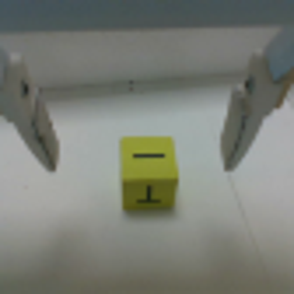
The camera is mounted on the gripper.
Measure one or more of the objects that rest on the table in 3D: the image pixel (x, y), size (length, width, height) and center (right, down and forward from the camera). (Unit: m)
1. yellow cube: [148, 162], [0.034, 0.034, 0.036], [0.000, 0.018, 0.240] m

